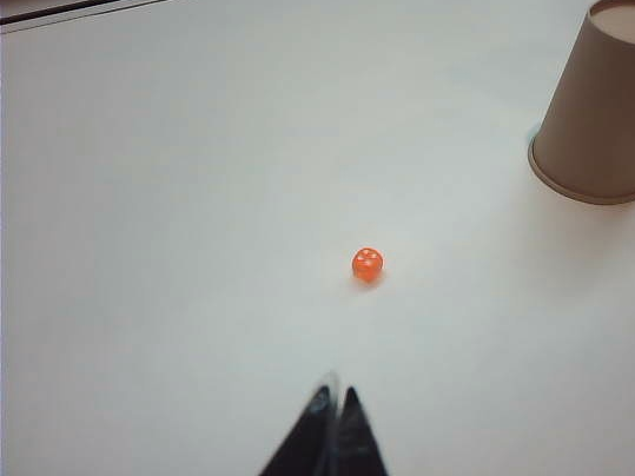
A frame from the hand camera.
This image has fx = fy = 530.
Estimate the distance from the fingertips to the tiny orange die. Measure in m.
0.160 meters

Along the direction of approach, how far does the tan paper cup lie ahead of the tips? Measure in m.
0.189 meters

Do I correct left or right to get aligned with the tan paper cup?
right

